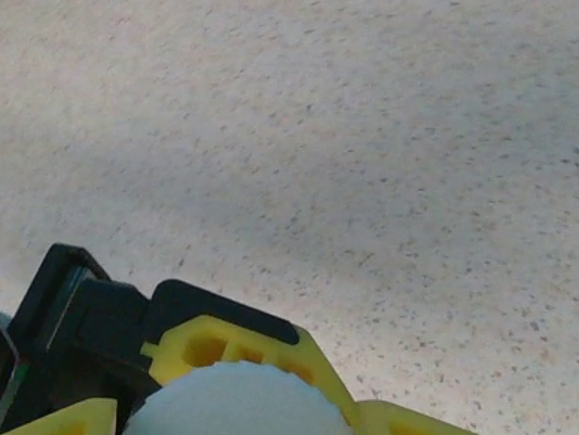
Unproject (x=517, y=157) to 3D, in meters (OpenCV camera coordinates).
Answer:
(0.134, -0.036, 0.361)

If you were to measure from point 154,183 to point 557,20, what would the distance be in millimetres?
294

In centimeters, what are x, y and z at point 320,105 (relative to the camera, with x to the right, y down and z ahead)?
(2.1, -7.9, 41.6)

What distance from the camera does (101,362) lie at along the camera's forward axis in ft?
0.46

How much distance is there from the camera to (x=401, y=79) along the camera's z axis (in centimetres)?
40.4

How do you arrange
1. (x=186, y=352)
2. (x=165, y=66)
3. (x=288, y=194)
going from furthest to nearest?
(x=165, y=66) > (x=288, y=194) > (x=186, y=352)

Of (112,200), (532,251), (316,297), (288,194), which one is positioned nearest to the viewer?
(532,251)

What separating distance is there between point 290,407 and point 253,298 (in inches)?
11.78

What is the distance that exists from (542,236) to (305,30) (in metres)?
0.22

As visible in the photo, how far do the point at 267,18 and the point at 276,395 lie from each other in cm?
41.8

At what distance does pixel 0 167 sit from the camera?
0.50 meters

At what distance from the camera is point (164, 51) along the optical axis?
48.2 cm

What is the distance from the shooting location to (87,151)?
0.47m

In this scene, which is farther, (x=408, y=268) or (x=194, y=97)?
(x=194, y=97)

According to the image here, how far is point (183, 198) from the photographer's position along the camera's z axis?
0.42 meters

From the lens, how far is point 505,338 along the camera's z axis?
32.7cm

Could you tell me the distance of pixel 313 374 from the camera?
0.427 feet

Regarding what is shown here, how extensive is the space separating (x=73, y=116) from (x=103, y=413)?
453 millimetres

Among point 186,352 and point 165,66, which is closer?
point 186,352

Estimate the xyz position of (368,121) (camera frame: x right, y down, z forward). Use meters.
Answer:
(0.052, -0.065, 0.400)

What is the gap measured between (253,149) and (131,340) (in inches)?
11.60

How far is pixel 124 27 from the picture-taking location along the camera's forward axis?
0.51 metres

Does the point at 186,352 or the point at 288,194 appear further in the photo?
the point at 288,194
